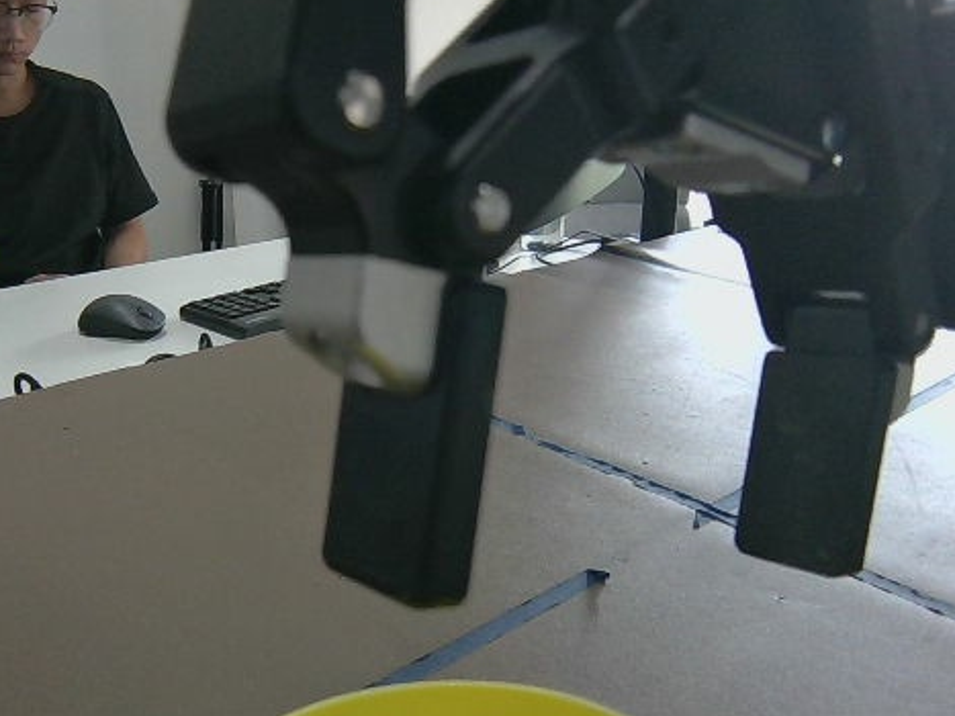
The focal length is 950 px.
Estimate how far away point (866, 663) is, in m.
0.371
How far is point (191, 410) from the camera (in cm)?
62.6
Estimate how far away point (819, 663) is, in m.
0.372
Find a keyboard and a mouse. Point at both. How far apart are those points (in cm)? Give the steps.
Keyboard: at (248, 311), depth ~ 110.9 cm
Mouse: at (117, 314), depth ~ 108.9 cm
Gap in the image plane ~ 14.7 cm
Depth gap = 110.9 - 108.9 = 2.0 cm
Total distance = sqrt(gap in the image plane**2 + depth gap**2) = sqrt(14.7**2 + 2.0**2) = 14.8 cm
